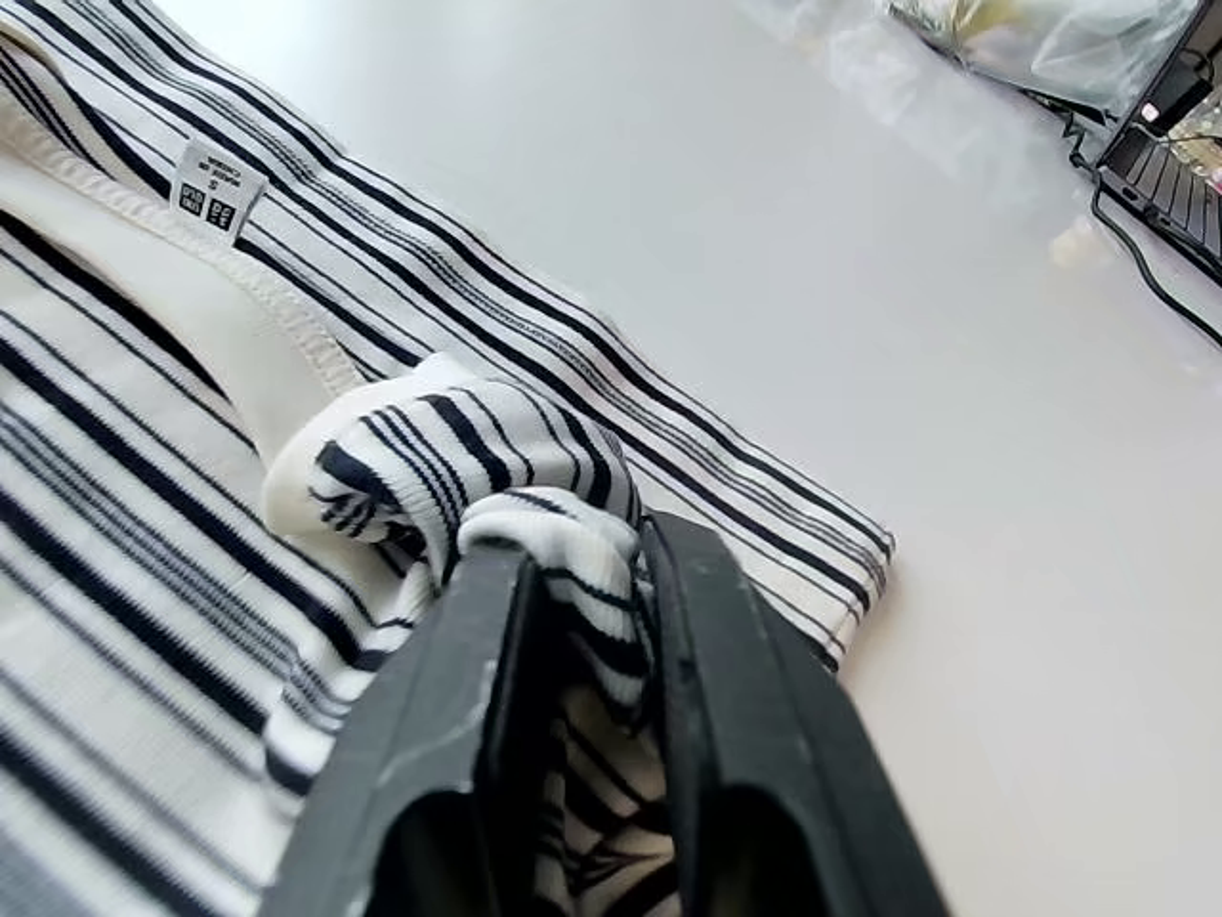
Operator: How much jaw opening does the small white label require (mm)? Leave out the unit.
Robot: 20
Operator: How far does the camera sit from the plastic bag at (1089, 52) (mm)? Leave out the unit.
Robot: 506
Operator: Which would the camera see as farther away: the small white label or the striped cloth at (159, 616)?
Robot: small white label
